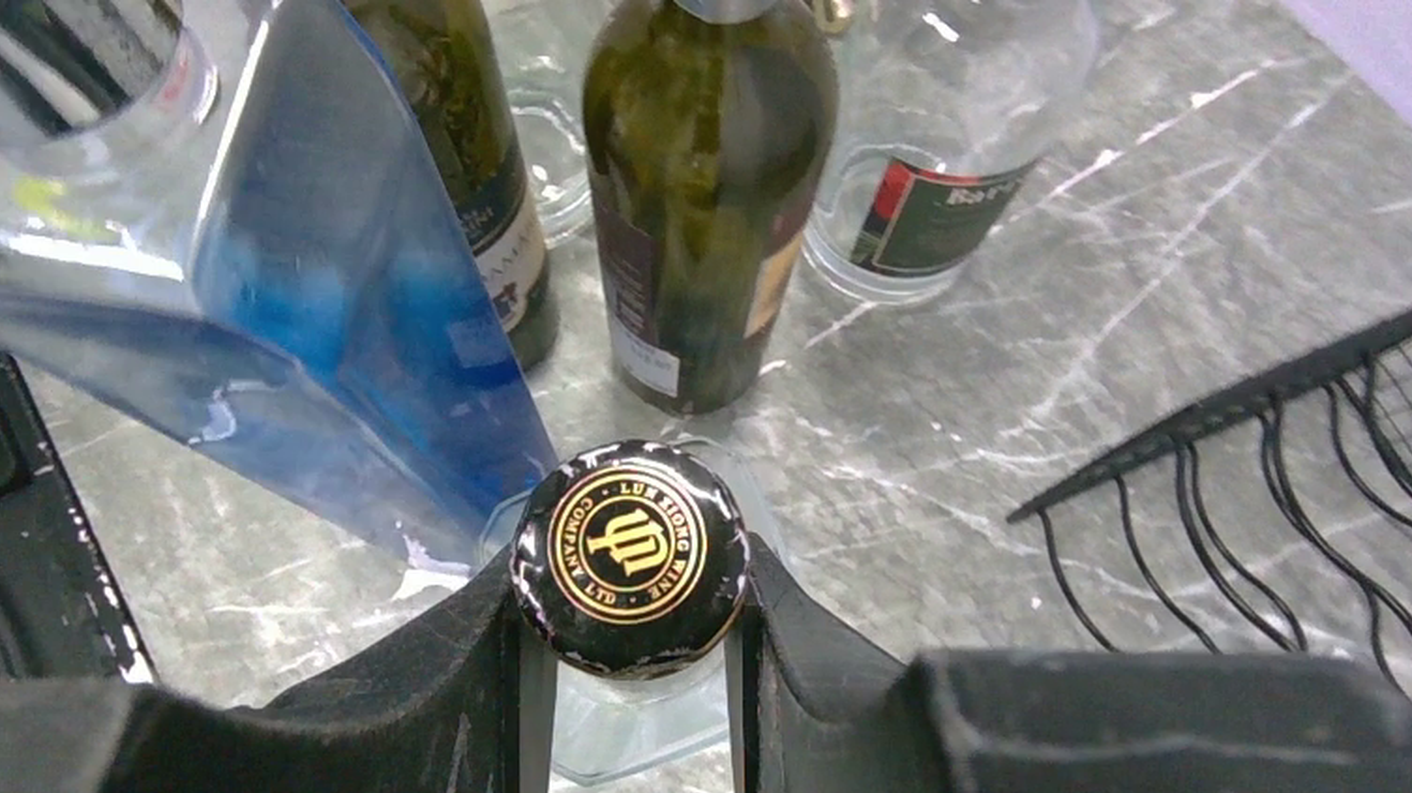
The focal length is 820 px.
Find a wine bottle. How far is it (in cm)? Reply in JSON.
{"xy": [709, 79], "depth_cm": 20.2}
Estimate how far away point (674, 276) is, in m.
0.261
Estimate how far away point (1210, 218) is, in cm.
43.5
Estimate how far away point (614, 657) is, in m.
0.096
